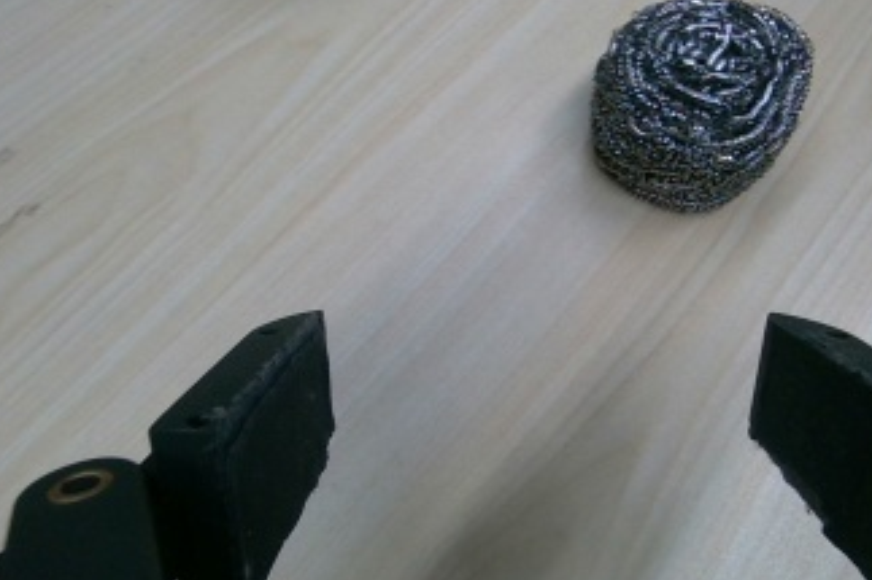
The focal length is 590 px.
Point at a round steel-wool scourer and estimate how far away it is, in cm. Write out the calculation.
Pixel: (703, 71)
Opposite edges: (597, 67), (789, 131)
Apparent size = √((789 - 597)² + (131 - 67)²) = 202 px
Physical size ≈ 5.4 cm
Distance = focal length × physical size / apparent size = 590 × 5.4 / 202 = 15.8 cm
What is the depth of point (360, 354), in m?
0.168
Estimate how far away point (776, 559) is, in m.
0.145
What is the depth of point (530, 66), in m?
0.205
